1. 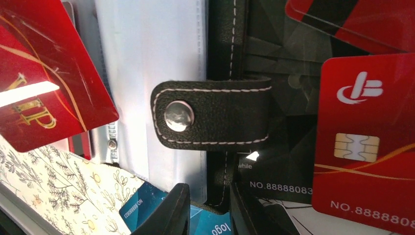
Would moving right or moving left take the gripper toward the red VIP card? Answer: right
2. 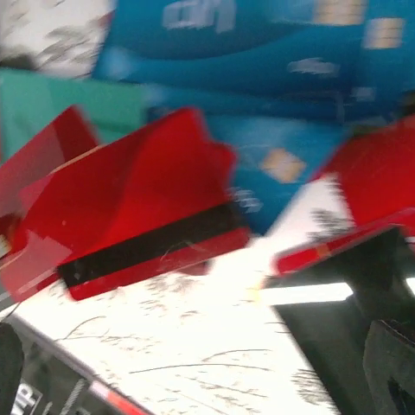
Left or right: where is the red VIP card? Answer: left
